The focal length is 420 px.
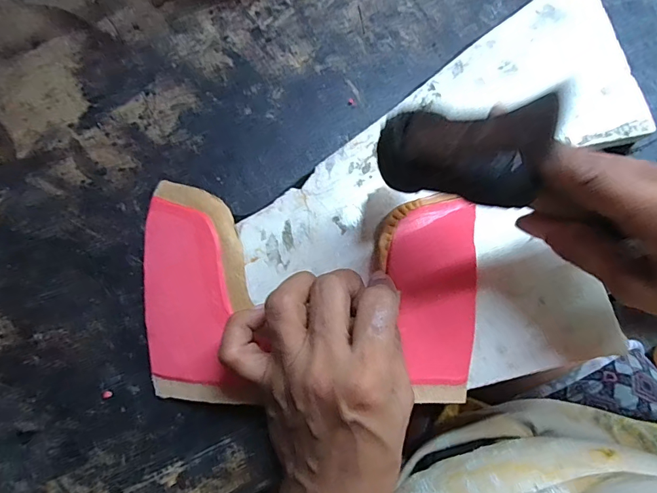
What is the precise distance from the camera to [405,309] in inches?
9.94

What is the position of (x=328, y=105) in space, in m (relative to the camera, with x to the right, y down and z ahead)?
(0.000, -0.106, 0.314)

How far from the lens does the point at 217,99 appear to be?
315mm

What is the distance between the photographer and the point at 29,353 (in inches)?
10.70

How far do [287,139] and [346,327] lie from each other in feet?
0.528

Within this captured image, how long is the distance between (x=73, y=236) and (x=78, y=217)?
0.013 meters

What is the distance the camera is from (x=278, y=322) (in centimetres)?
20.4

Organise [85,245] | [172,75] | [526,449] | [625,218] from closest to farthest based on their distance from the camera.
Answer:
[625,218]
[526,449]
[85,245]
[172,75]

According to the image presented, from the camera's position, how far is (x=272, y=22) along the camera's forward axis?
1.084 ft

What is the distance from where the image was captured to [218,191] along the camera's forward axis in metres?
0.296

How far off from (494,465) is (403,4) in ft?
1.104

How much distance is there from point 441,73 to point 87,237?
269 millimetres

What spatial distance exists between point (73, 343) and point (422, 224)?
23.5 centimetres

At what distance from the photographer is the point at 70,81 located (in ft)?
1.038

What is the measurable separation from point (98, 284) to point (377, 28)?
0.913 feet

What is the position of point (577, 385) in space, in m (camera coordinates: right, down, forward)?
(0.191, 0.106, 0.314)

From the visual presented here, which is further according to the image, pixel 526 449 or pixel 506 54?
pixel 506 54

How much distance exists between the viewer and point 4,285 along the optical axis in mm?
282

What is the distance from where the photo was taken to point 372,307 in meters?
0.204

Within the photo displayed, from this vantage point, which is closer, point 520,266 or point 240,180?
point 520,266

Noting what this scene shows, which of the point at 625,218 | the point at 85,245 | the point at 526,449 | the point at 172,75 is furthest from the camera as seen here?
the point at 172,75

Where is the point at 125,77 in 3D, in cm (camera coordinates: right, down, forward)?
(-15.1, -12.6, 31.8)

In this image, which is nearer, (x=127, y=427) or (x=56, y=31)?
(x=127, y=427)
